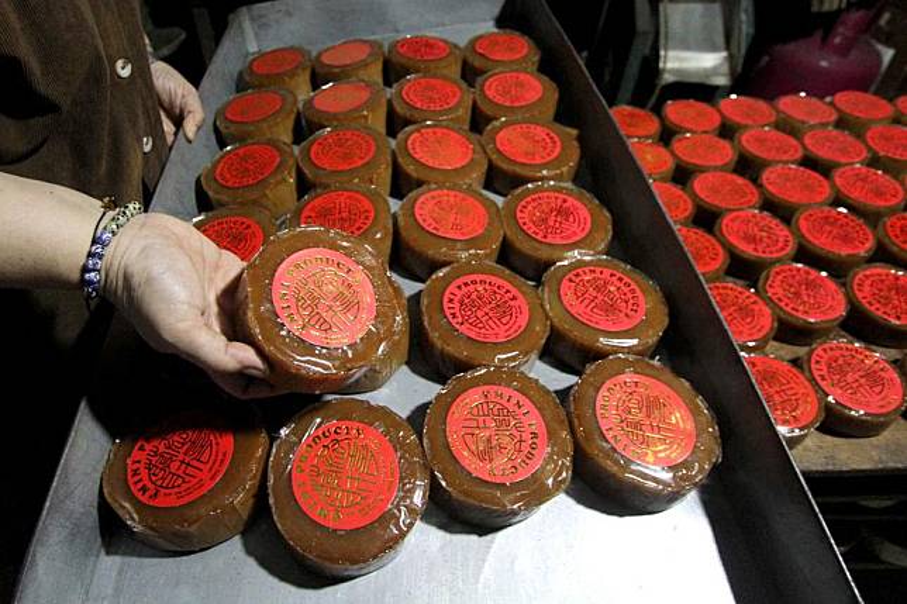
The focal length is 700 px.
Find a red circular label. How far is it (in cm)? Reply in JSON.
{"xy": [345, 475], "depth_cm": 38.8}
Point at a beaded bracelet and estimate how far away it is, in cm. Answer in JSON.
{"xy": [102, 249], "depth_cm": 38.5}
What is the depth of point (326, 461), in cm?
39.3
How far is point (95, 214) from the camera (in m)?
0.394
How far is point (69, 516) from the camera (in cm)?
37.6
